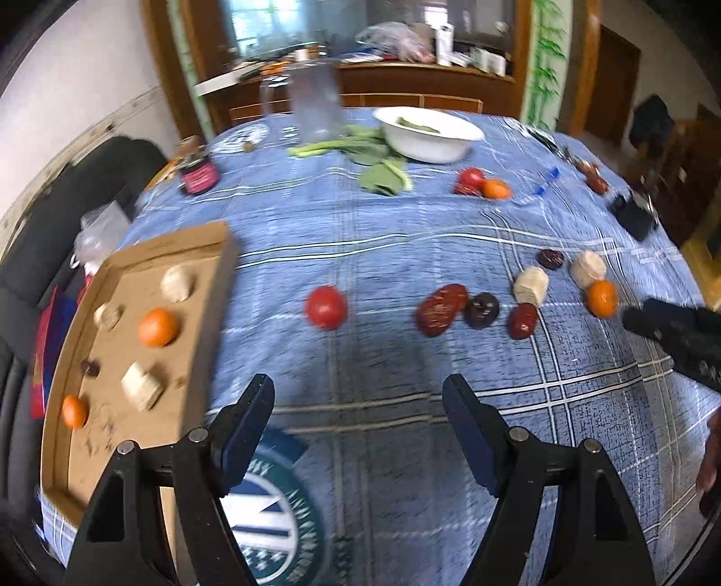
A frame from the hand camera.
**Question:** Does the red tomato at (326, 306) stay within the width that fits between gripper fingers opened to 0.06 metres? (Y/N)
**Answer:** Y.

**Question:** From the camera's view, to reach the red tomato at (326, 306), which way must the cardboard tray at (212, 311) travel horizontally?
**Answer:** Right.

